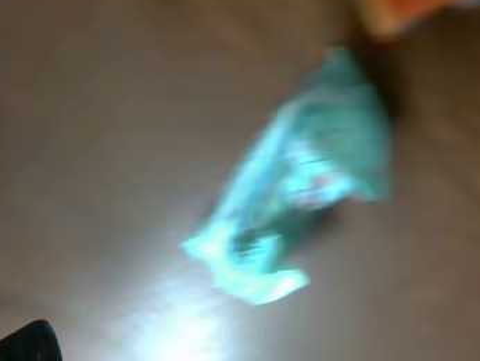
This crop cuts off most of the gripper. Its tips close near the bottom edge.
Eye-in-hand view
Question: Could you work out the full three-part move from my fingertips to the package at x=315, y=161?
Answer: 1.7 cm right, 0.1 cm up, 10.8 cm forward

